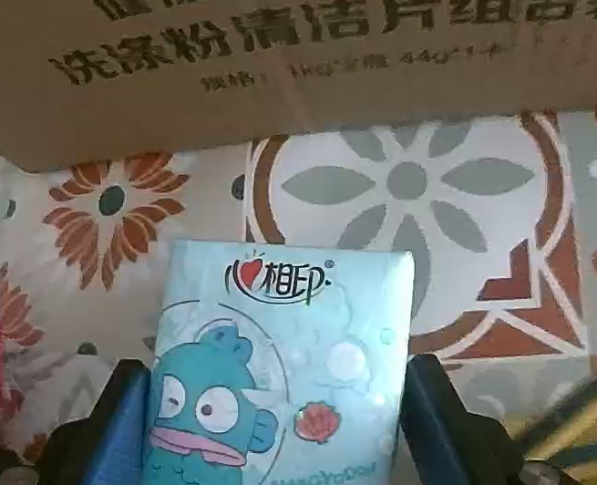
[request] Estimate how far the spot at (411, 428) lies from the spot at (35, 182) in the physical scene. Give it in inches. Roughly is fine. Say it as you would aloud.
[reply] Six inches.
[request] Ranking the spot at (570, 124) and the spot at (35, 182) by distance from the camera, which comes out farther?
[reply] The spot at (35, 182).
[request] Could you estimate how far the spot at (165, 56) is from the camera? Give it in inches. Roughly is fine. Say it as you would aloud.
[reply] Five inches.
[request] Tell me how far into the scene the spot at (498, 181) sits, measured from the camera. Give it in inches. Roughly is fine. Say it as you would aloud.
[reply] Six inches.
